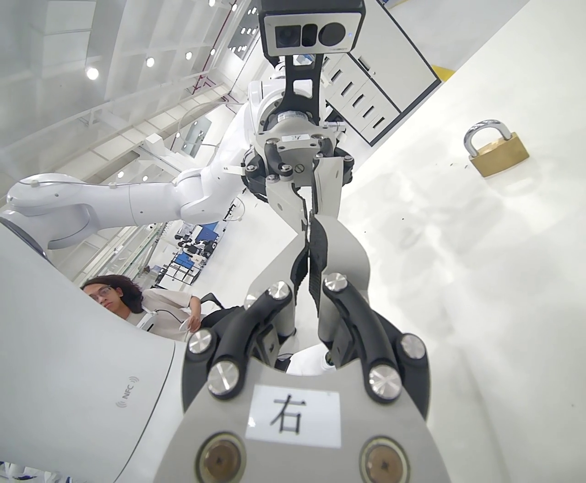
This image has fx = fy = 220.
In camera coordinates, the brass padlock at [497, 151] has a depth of 20.8 cm.
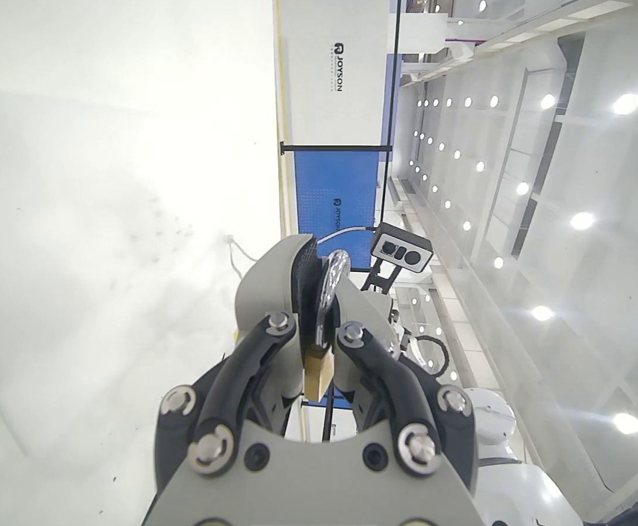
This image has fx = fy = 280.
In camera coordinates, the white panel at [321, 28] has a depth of 241.2 cm.
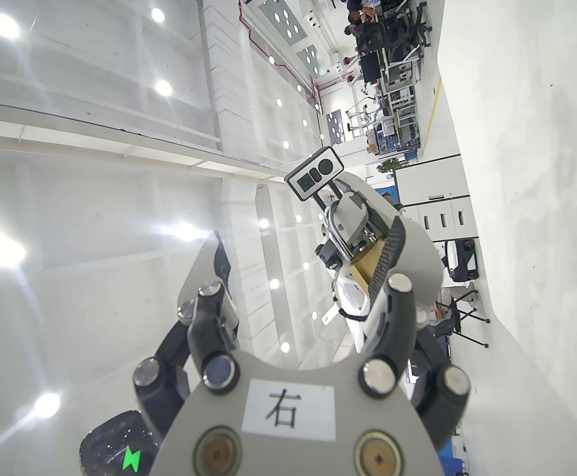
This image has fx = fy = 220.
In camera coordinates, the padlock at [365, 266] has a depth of 19.7 cm.
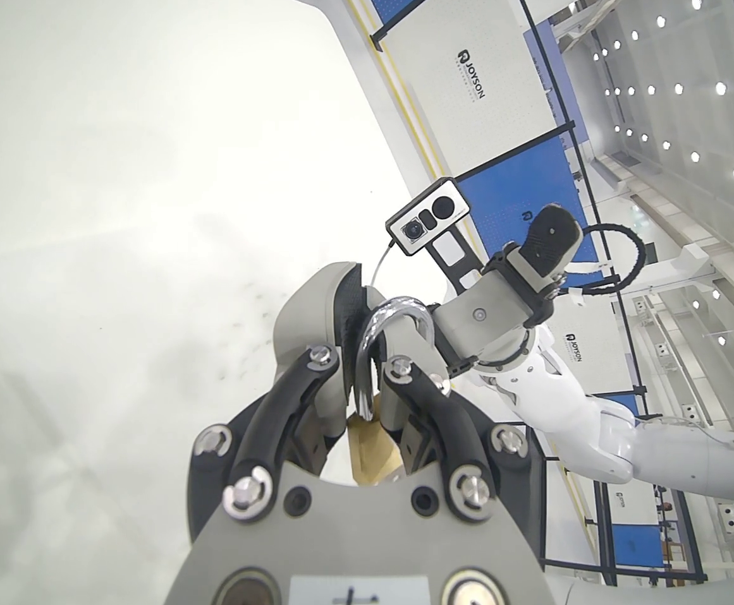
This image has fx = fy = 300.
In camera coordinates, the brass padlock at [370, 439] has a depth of 11.7 cm.
